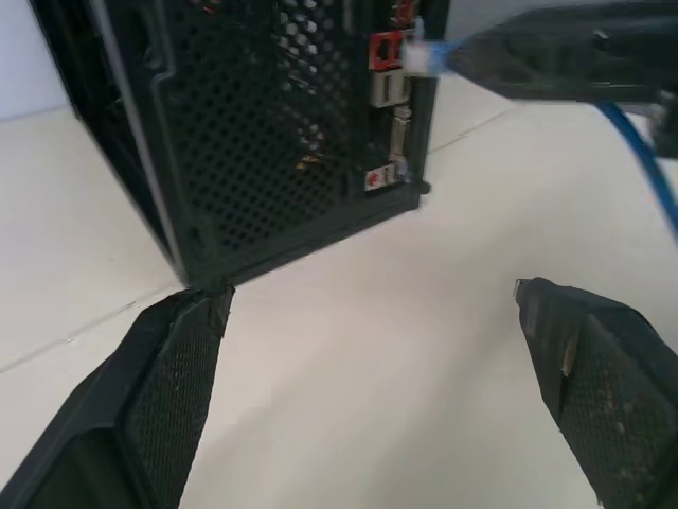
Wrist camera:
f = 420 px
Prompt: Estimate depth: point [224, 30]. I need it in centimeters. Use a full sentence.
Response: The depth of point [224, 30] is 17.4 centimeters.

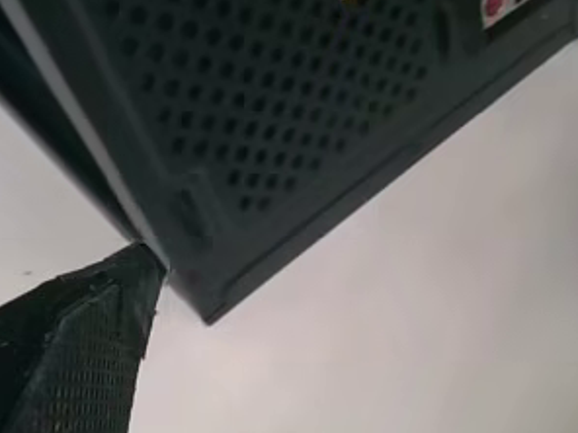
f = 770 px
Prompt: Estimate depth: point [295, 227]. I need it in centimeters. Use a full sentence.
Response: The depth of point [295, 227] is 24.0 centimeters.

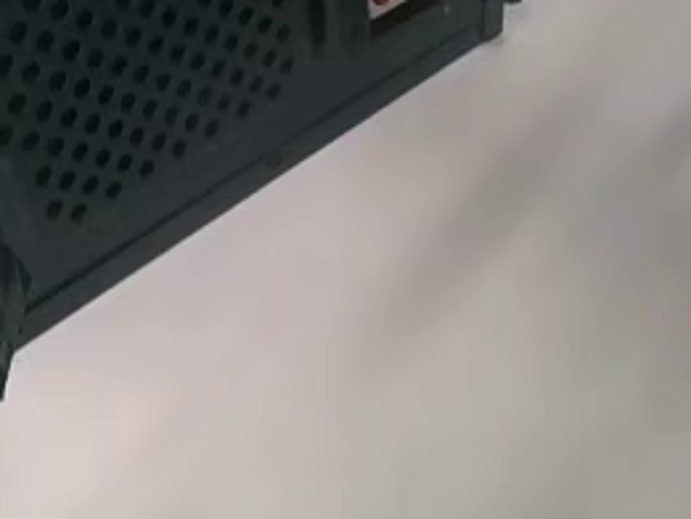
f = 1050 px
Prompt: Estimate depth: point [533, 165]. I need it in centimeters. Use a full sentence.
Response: The depth of point [533, 165] is 28.3 centimeters.

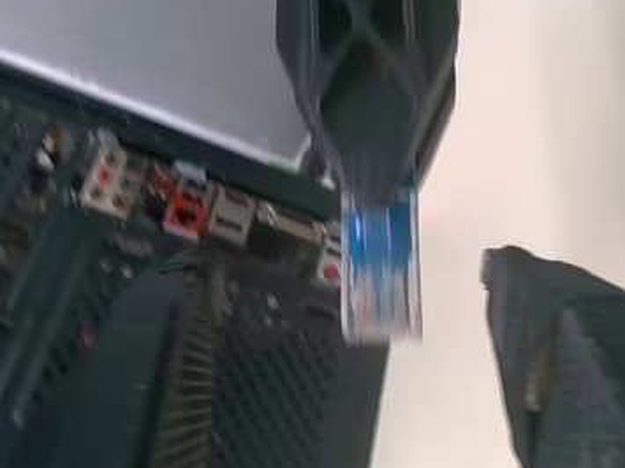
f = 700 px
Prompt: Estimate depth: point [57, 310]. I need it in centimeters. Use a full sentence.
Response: The depth of point [57, 310] is 31.0 centimeters.

